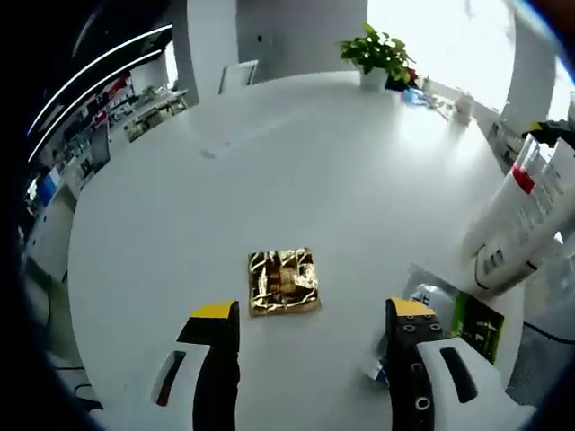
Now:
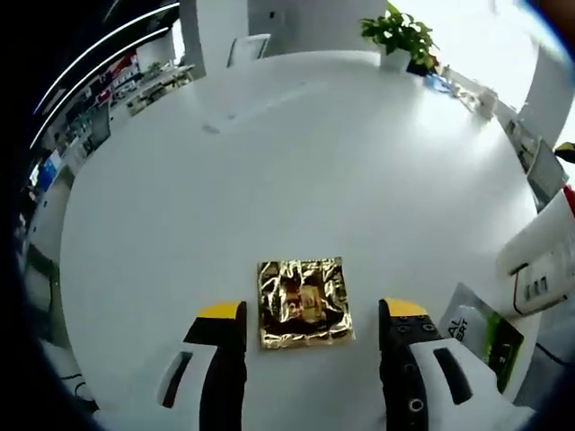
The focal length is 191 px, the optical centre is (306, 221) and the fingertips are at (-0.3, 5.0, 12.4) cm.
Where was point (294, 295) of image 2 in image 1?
[275, 275]
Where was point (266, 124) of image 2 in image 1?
[256, 149]
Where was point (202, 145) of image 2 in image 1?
[201, 169]
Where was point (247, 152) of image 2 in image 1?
[240, 173]
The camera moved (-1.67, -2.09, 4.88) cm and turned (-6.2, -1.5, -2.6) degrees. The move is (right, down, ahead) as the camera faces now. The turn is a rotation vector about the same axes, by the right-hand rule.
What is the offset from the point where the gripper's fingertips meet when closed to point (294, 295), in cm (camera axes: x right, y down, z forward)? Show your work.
Match in image 1: (275, 275)
Lens distortion: small
With the camera's turn undone = (275, 275) rotated by (6.2, 1.5, 2.6) degrees = (279, 252)
Parallax in y = 252 - 295 = -43 px
Pixels from centre = 252 - 221 = 31 px
Depth = (focal length * move down - pixels from centre * move ahead) / parallax = (191 * (-2.09) - 31 * 4.88) / (-43) = (-399.19 - 151.28) / (-43) = -550.47 / (-43) = 12.8 cm
Right of the camera ≈ -0.8 cm
Down from the camera ≈ 5.3 cm
From the fingertips = (right, down, depth) - fingertips = (-0.8, 5.3, 12.8) - (-0.3, 5.0, 12.4) = (-0.5, 0.3, 0.4) cm
Between the fingers? yes
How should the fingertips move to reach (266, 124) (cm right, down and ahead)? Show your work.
Match in image 1: (256, 149)
Lens distortion: too large to triangulate
Depth ≈ 24.1 cm
Right of the camera ≈ -5.7 cm
Down from the camera ≈ -13.7 cm
From the fingertips = (right, down, depth) - fingertips = (-5.7, -13.7, 24.1) - (-0.3, 5.0, 12.4) = (-5.4, -18.7, 11.7) cm
Between the fingers? no
